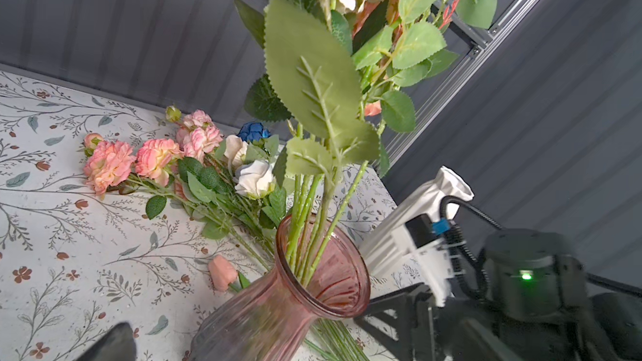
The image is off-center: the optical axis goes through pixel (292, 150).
Express the vase's location in a fingertip-centered frame whose axes match the camera (x right, y down, z forward). Units: millimetres. (-43, 111, 208)
Please determine the vector pointing from the gripper's fingertips to the pink rose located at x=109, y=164, with components in millimetres along the camera axes (x right, y down, z forward). (-243, -39, 333)
